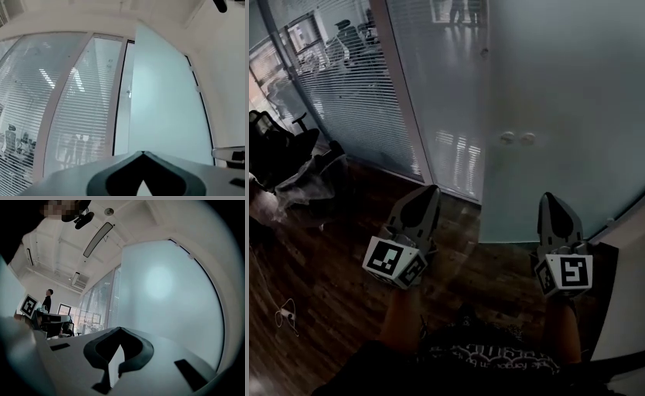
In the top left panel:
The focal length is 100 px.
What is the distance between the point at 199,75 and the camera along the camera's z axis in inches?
38.67

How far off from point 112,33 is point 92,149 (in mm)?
1281

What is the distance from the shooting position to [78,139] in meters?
0.596

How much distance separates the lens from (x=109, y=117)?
669 mm

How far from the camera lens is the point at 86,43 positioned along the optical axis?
102.7 cm

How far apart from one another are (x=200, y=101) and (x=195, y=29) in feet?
5.375

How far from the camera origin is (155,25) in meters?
1.484

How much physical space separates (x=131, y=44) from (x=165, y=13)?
1.638 metres

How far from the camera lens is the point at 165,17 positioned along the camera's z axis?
5.914 feet

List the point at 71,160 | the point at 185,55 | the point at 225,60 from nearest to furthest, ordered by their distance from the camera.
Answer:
the point at 71,160 → the point at 225,60 → the point at 185,55

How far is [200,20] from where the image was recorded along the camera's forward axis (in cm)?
122.9

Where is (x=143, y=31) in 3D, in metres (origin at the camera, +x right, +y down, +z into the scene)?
(0.167, -0.599, 0.787)

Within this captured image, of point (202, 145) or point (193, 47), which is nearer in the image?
point (202, 145)

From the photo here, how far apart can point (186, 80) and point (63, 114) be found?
117.5 cm

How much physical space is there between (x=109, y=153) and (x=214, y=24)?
2122 millimetres

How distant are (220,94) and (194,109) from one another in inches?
19.45

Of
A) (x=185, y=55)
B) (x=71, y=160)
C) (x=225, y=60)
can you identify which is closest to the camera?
(x=71, y=160)

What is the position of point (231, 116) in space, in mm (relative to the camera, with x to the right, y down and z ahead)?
(1093, 181, 619)

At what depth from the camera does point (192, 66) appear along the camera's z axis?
3.454ft

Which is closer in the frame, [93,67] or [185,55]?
[93,67]

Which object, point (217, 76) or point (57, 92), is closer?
point (57, 92)

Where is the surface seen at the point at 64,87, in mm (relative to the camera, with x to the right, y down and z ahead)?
(-459, -84, 759)

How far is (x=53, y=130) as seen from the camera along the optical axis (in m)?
0.606
